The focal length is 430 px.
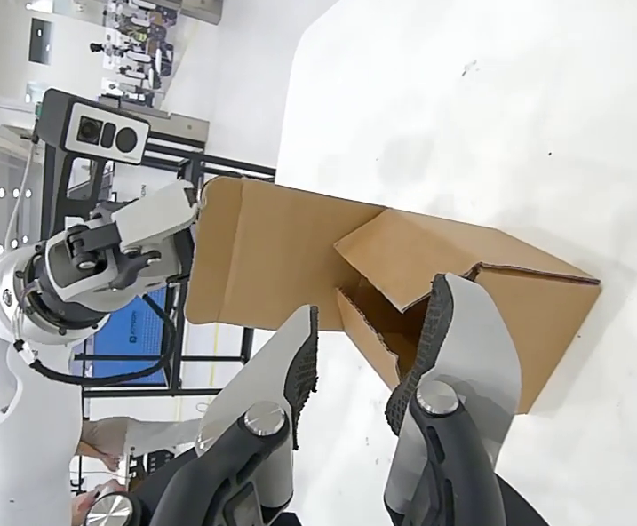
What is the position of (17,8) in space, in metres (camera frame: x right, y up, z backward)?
(-3.188, 2.671, -4.657)

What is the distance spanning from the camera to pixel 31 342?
0.975 feet

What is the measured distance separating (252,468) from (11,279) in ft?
0.923

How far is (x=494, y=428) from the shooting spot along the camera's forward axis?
8.3 cm

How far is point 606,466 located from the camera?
0.605 ft

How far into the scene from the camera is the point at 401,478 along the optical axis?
0.087 m

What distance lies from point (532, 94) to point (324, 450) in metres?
0.372

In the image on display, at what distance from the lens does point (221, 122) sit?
12.427ft

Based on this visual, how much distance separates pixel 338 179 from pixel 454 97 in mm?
180

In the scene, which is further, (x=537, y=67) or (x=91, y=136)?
(x=91, y=136)

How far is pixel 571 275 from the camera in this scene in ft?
0.626

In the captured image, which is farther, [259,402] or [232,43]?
[232,43]

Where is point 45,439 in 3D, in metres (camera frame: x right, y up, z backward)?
(-0.242, -0.156, -0.369)

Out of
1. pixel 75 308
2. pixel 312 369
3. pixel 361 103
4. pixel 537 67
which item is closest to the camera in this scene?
pixel 312 369

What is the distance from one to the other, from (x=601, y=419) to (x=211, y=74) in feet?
15.310

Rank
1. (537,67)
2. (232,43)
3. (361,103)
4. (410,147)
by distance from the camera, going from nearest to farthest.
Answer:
(537,67) → (410,147) → (361,103) → (232,43)

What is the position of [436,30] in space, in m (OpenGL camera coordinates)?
(0.091, 0.183, -0.346)

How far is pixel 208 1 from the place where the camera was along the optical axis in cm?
400.7

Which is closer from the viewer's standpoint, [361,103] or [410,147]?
[410,147]

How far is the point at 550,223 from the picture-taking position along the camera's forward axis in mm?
232

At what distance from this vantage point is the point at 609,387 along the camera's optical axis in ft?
0.622

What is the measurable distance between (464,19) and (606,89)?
144 millimetres

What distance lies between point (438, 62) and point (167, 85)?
200.56 inches
